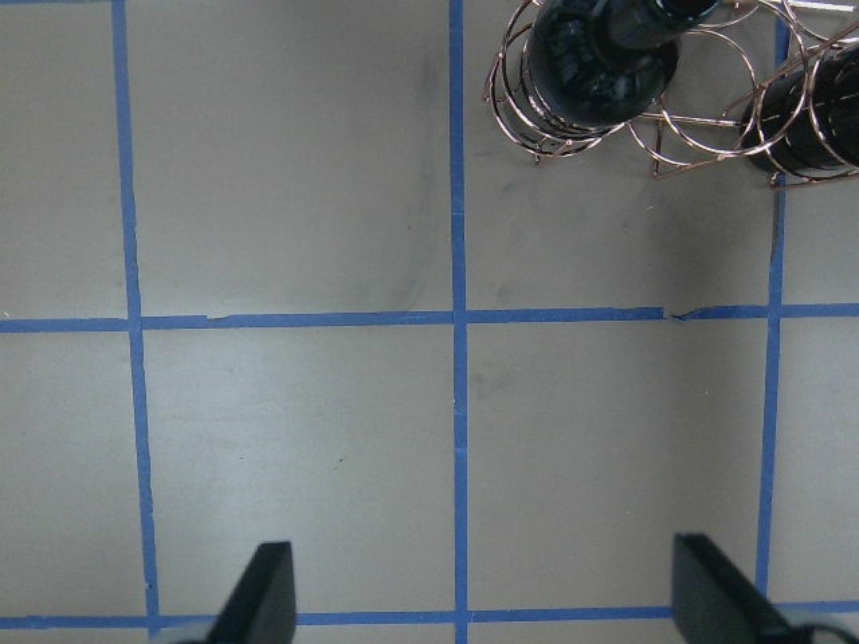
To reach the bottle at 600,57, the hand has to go right.
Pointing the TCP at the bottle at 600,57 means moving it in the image up.
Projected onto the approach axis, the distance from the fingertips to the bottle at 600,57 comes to 5.0 inches.
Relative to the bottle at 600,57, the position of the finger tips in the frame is lower.
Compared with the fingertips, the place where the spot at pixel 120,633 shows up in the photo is lower.
